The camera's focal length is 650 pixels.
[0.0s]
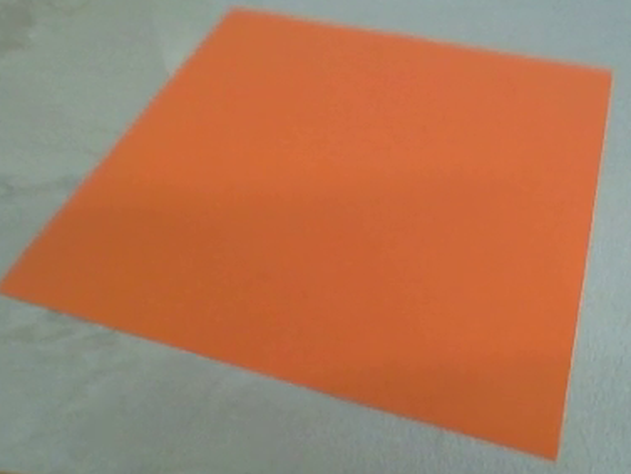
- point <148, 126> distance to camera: 29.1 centimetres
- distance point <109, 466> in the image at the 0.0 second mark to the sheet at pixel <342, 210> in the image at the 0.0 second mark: 12.0 centimetres
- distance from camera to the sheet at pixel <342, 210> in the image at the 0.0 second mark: 25.0 centimetres
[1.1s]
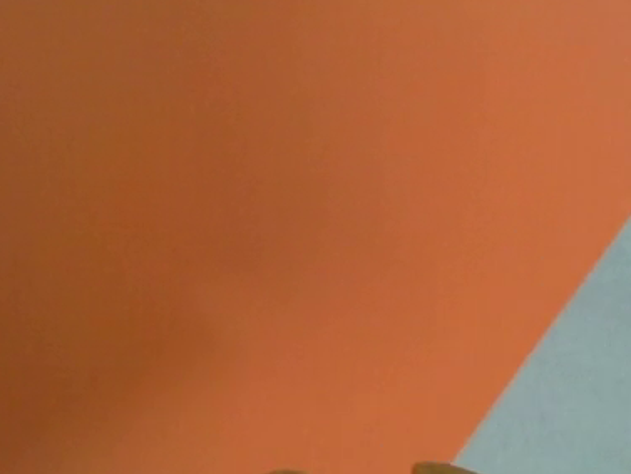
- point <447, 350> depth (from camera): 13.9 centimetres
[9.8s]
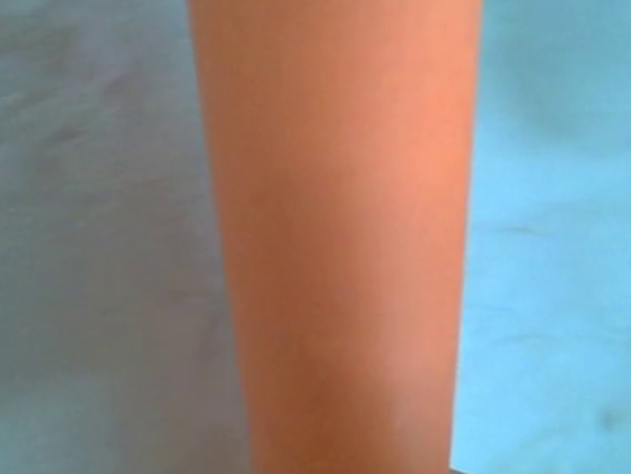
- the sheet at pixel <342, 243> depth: 4.1 centimetres
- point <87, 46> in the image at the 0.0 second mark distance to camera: 33.8 centimetres
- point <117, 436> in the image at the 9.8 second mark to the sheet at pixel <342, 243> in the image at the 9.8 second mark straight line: 11.6 centimetres
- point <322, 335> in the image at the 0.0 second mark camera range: 21.4 centimetres
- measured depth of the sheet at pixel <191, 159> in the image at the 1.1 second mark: 11.2 centimetres
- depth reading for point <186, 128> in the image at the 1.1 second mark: 11.1 centimetres
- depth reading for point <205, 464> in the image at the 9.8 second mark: 15.6 centimetres
